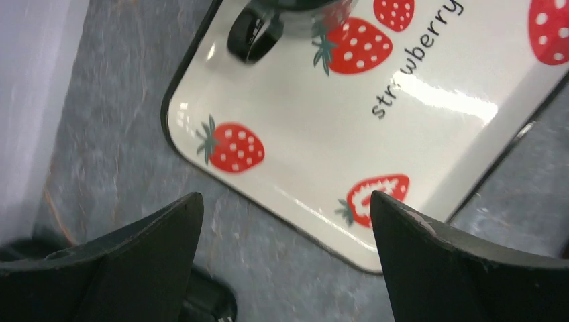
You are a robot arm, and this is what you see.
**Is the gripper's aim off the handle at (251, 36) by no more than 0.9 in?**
Nope

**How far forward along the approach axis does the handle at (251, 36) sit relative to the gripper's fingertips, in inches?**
3.7 in

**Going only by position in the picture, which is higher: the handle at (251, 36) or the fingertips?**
The handle at (251, 36)

